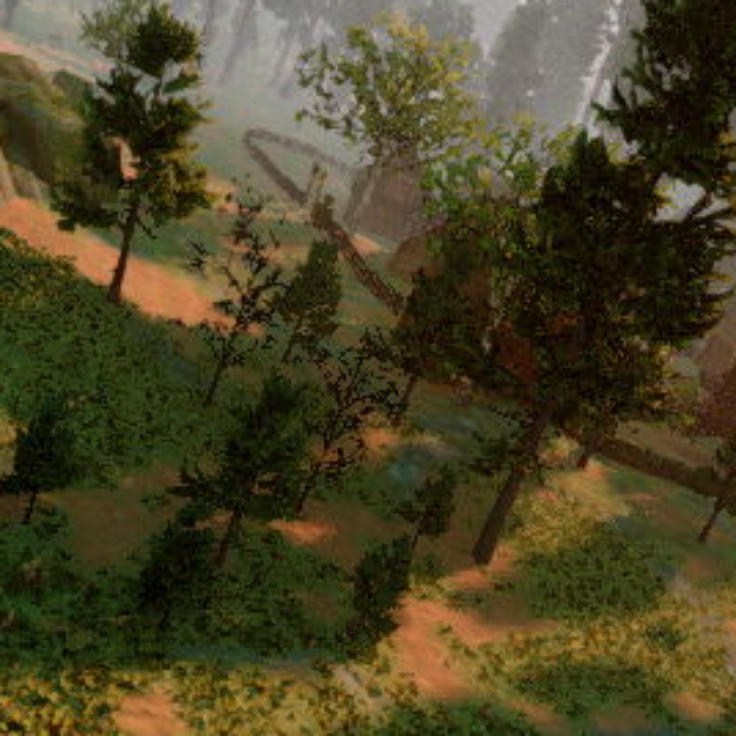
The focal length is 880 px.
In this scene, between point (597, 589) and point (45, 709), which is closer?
point (45, 709)

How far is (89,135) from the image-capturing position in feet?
109

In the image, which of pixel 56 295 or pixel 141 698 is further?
pixel 56 295

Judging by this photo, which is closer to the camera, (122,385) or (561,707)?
(561,707)

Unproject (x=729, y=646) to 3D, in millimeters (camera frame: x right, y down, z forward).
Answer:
(13259, 10295, 33042)

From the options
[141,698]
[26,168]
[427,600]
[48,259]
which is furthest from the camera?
[26,168]

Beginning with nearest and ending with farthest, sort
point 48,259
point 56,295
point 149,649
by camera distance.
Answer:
1. point 149,649
2. point 56,295
3. point 48,259

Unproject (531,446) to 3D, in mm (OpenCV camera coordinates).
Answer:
(5713, 2770, 31373)

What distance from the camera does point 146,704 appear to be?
1769 cm

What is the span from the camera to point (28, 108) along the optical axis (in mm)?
44800

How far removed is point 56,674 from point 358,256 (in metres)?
46.1

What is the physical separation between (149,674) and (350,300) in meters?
38.4

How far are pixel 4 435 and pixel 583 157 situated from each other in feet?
62.2

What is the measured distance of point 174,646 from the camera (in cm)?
2059

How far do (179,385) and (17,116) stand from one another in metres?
20.5

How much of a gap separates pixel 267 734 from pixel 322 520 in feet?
42.4

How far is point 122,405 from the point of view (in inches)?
1183

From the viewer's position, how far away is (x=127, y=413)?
30.1 metres

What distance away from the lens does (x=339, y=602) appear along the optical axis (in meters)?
27.2

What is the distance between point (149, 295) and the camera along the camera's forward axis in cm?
4088

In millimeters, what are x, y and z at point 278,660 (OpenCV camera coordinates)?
(-2299, 7373, 22134)

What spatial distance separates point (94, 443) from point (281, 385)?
747 cm

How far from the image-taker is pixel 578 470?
138ft
